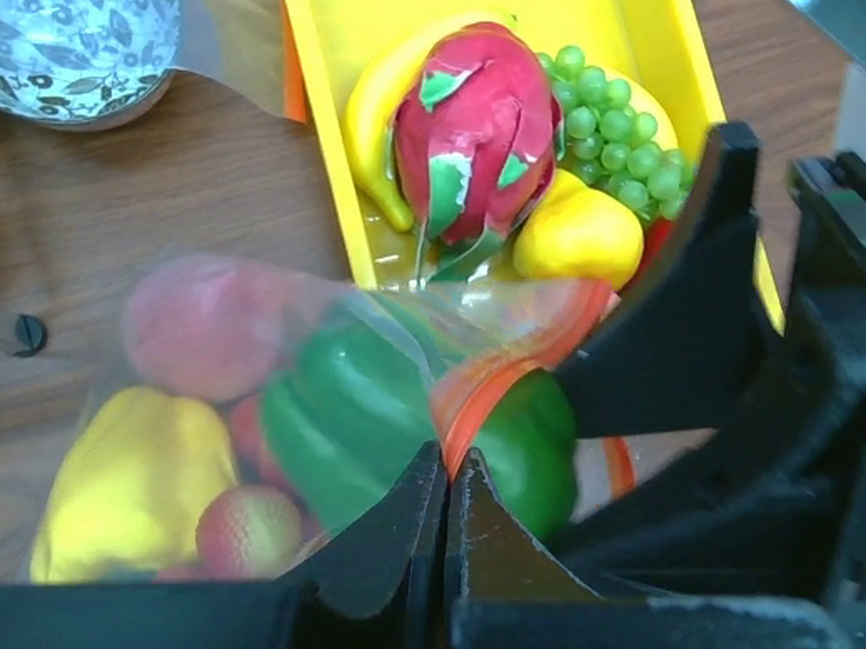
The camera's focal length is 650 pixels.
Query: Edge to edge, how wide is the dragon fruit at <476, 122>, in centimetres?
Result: About 9.8 centimetres
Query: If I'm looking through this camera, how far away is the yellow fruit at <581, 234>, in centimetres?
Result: About 36.6 centimetres
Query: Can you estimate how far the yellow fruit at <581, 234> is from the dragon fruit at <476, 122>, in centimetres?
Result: About 8.5 centimetres
